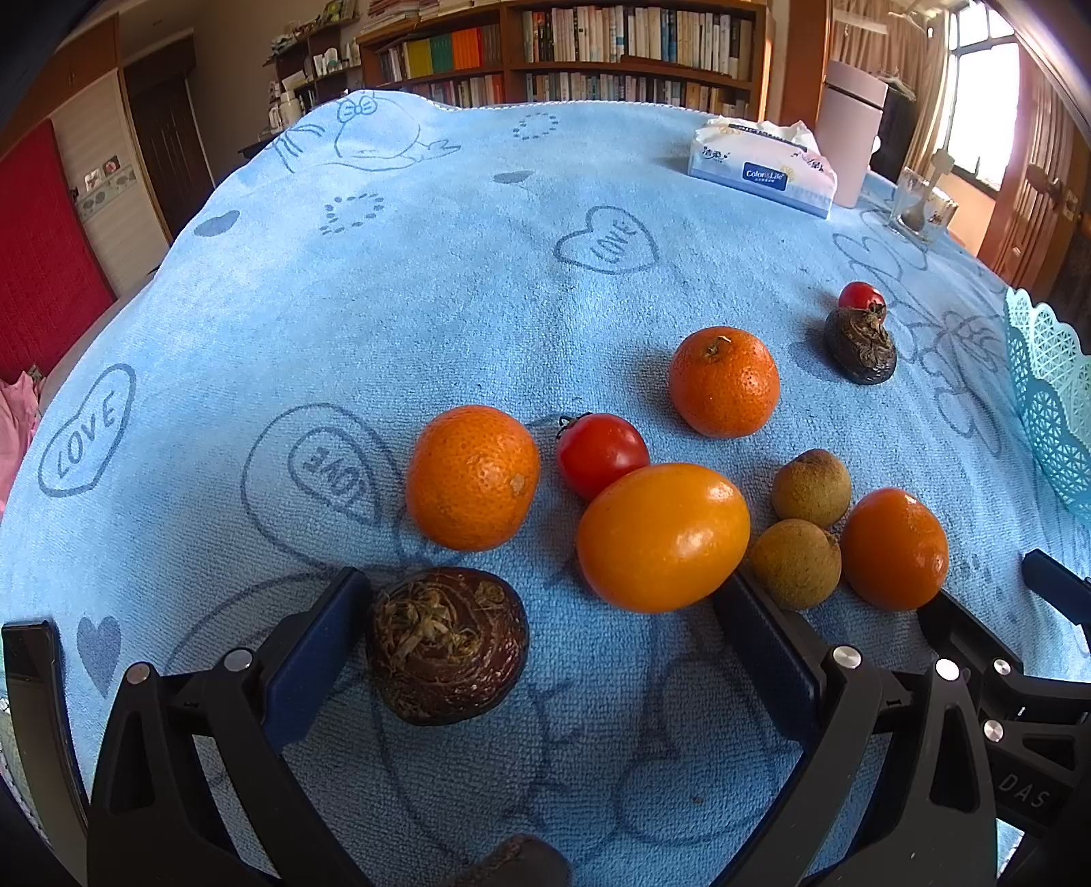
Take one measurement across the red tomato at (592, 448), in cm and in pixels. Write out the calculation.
Physical size ≈ 2.3 cm
Edge pixels: (559, 469), (631, 425)
Size in the image = √((631 - 559)² + (469 - 425)²) = 84 px
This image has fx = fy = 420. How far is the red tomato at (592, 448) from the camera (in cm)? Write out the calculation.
Depth = focal length × physical size / size in the image = 420 × 2.3 / 84 = 11.5 cm
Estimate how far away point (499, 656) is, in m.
0.082
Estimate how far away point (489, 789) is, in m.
0.075
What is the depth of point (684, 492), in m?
0.089
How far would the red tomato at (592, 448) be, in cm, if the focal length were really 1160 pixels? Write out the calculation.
Depth = focal length × physical size / size in the image = 1160 × 2.3 / 84 = 31.8 cm
